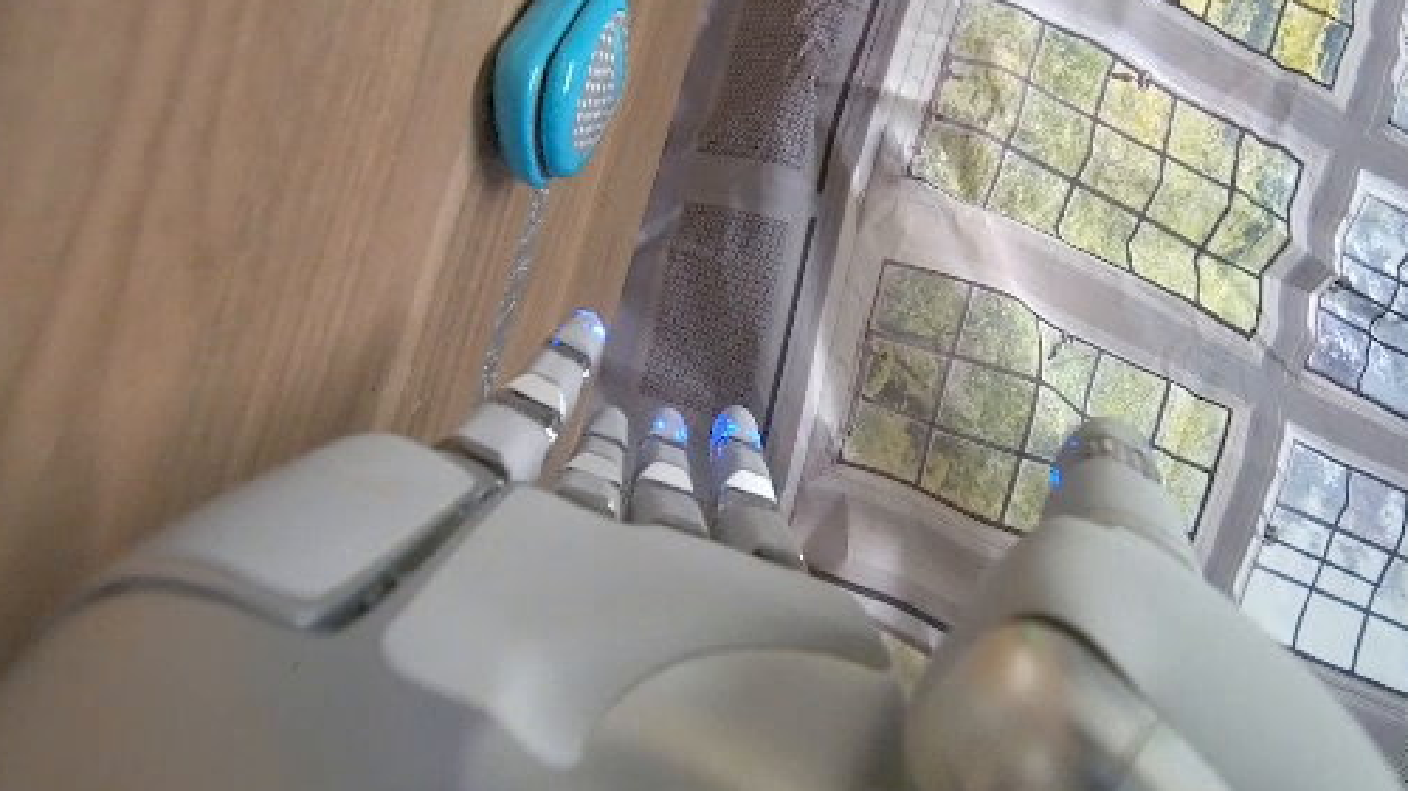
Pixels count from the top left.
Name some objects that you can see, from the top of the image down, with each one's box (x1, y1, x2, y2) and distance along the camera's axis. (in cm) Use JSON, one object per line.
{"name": "grey perforated panel", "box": [572, 11, 628, 155], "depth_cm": 24.2}
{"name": "grey perforated panel", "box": [642, 205, 788, 414], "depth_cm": 53.9}
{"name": "leaded glass window", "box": [842, 262, 1228, 529], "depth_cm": 49.3}

